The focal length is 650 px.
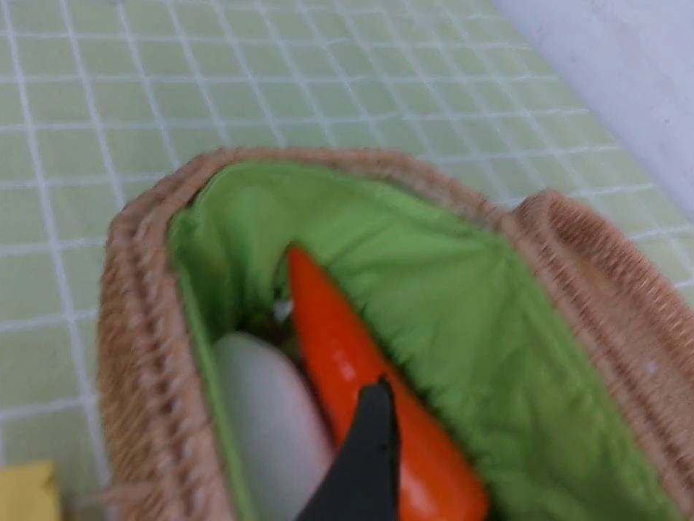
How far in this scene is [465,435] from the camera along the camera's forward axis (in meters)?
0.284

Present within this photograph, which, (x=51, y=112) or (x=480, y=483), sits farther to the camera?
(x=51, y=112)

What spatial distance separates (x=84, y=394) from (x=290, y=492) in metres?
0.124

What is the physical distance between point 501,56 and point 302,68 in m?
0.196

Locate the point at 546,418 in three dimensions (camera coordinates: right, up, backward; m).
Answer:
(0.076, -0.060, -0.251)

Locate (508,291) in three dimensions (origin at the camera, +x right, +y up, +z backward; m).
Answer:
(0.063, -0.012, -0.257)

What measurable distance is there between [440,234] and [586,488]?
0.107m

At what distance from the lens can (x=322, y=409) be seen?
0.266 metres

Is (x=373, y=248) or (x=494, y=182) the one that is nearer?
(x=373, y=248)

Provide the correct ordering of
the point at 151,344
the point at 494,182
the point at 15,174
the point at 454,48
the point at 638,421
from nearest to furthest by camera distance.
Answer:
the point at 151,344, the point at 638,421, the point at 15,174, the point at 494,182, the point at 454,48

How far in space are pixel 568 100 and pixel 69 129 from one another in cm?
40.9

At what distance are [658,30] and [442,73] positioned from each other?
0.165 metres

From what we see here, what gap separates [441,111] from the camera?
1.672ft

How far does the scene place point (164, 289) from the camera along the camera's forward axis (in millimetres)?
200

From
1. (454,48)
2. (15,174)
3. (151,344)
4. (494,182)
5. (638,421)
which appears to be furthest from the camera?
(454,48)

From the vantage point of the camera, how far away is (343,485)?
0.085 metres

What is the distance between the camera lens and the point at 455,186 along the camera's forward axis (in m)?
0.269

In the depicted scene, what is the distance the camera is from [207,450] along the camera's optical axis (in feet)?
0.572

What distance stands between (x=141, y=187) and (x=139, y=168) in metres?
0.016

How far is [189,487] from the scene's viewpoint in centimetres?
16.9

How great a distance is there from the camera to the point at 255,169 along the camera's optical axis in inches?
9.33

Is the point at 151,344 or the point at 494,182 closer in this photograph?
the point at 151,344

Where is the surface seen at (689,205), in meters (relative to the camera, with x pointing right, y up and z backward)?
(0.271, 0.044, -0.531)
